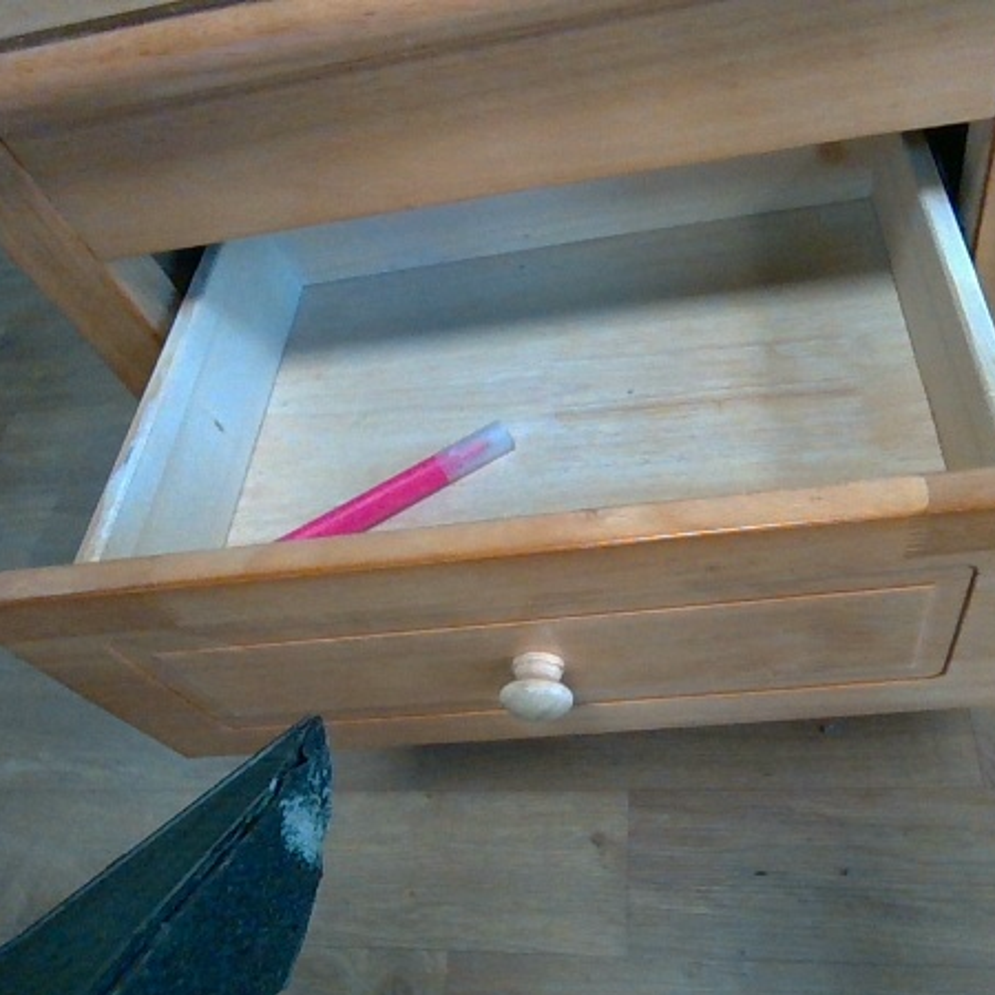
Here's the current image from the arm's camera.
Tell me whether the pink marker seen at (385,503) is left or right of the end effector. left
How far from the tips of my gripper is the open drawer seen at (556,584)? about 0.169 metres
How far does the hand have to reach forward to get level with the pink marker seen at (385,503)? about 0.284 metres
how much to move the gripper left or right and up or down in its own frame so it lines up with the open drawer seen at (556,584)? left by 0.022 metres, then down by 0.076 metres
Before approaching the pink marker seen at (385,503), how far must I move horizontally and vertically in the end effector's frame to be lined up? left by 0.108 metres, then down by 0.118 metres
